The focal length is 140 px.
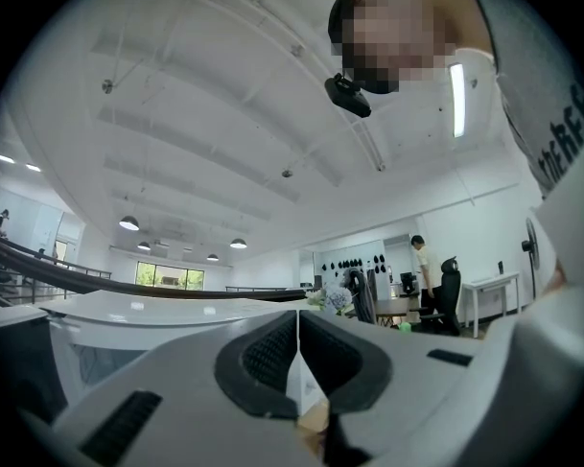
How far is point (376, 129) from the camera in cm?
197.9

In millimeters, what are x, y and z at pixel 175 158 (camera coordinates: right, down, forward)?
(-2766, -1796, 2702)

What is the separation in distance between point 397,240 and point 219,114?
6042 millimetres

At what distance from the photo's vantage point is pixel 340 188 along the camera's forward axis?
12.014ft

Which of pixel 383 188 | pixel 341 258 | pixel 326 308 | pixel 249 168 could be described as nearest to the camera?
pixel 326 308

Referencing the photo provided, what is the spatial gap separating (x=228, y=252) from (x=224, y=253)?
19.1 centimetres

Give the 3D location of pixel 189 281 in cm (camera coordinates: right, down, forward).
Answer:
(-422.4, 194.9, 506.5)

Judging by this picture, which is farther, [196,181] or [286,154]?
[196,181]

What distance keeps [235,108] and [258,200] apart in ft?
9.705

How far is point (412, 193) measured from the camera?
2.379 meters

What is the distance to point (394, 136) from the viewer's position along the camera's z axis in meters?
2.132

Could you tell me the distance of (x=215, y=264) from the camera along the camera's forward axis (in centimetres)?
584.3

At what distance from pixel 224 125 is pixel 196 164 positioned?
136.3 centimetres

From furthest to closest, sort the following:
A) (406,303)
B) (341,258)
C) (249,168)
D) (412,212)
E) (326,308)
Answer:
(341,258) > (249,168) > (412,212) > (406,303) > (326,308)

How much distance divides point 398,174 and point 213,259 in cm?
690.8

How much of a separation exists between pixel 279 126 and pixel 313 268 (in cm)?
477.0

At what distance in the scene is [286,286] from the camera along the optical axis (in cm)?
447.1

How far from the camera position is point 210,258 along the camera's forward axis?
18.342ft

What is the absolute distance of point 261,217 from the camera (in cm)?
520.5

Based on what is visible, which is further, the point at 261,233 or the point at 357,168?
the point at 261,233

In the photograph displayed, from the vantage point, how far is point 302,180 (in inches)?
149.84

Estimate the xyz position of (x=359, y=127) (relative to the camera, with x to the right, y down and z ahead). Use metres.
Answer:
(1.122, -1.813, 1.992)

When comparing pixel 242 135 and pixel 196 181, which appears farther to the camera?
pixel 196 181
